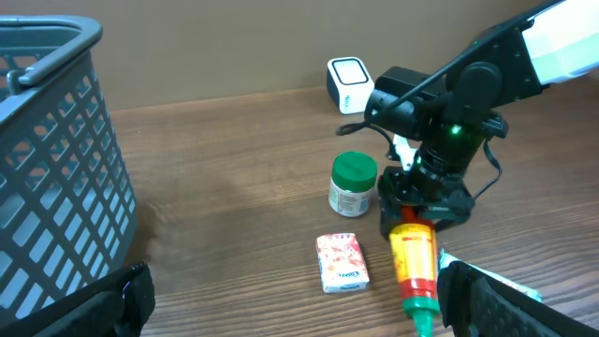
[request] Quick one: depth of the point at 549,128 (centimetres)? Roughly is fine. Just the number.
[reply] 67
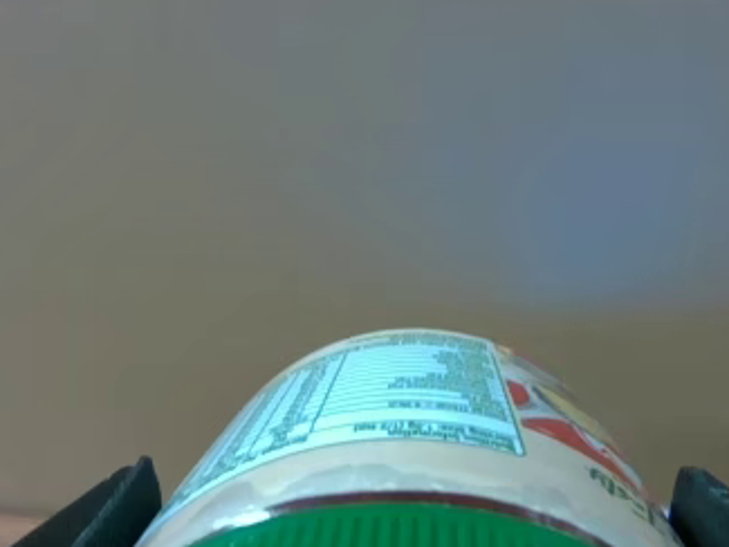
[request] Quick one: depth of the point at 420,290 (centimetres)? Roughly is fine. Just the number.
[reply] 23
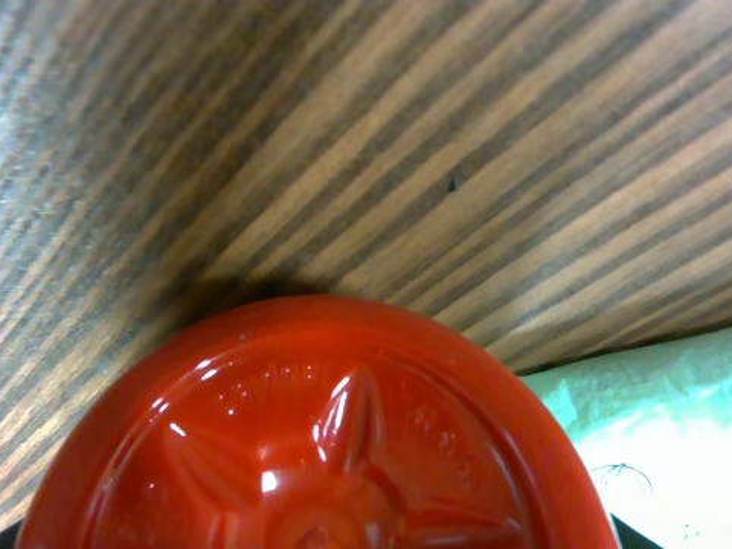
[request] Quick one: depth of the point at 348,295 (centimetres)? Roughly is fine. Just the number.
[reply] 7
